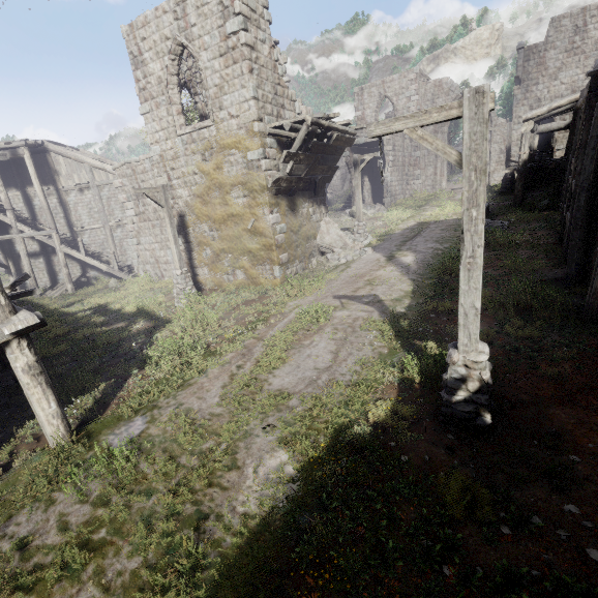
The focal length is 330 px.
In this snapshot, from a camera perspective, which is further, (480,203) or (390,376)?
(390,376)

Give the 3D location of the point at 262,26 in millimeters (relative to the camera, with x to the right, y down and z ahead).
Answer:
(-1420, -10309, 12812)

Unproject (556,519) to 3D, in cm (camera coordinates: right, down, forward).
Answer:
(296, 256, 387)

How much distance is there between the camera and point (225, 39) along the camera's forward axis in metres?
12.2

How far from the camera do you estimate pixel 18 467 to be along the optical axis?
605 centimetres

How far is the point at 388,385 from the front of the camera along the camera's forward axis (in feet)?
22.1

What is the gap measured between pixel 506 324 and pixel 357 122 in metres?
31.3

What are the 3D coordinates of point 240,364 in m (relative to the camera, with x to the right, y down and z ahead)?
(-1.47, 1.65, 8.15)

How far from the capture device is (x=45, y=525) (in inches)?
176

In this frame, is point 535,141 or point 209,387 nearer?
point 209,387

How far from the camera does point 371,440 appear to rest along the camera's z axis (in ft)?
17.7

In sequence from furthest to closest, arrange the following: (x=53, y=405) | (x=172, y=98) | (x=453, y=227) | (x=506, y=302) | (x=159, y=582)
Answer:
(x=453, y=227) > (x=172, y=98) > (x=506, y=302) > (x=53, y=405) > (x=159, y=582)

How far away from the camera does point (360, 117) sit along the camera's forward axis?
33557 millimetres

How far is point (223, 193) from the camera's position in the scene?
1423cm

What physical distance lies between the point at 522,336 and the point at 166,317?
12.3m

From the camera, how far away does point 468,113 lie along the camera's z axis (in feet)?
14.1

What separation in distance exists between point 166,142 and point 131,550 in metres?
15.4

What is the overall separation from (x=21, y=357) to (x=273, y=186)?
10.1 metres

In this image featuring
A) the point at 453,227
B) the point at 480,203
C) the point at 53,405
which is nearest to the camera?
the point at 480,203

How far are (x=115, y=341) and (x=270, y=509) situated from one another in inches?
396

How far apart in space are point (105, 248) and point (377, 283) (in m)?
21.8

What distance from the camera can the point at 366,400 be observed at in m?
6.37

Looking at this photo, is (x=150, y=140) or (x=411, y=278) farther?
(x=150, y=140)
